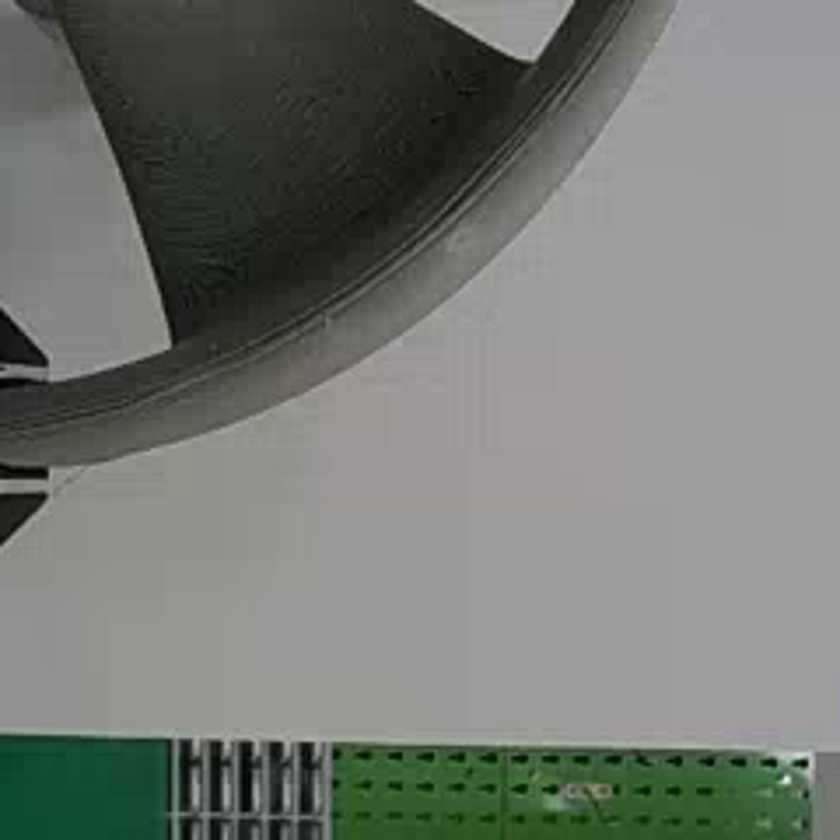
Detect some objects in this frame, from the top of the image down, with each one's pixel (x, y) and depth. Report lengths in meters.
- metal grate: [222, 789]; 1.037 m
- metal grate: [379, 792]; 1.201 m

